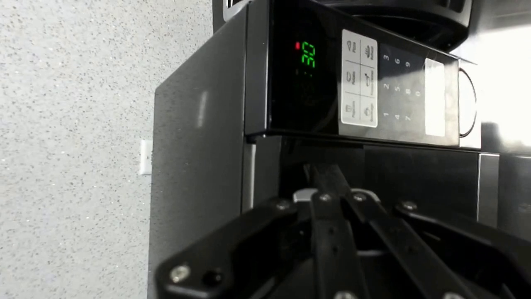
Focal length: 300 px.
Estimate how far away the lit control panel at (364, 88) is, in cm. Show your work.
True span ≈ 8.7 cm
Endpoints: (360, 138), (371, 24)
Span in pixels = sqrt((371 - 360)^2 + (138 - 24)^2) = 115 px
Depth = focal length * true span / span in pixels = 300 * 8.7 / 115 = 22.7 cm
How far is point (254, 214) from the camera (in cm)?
11.4
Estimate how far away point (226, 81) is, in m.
0.231
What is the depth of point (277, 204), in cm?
11.9
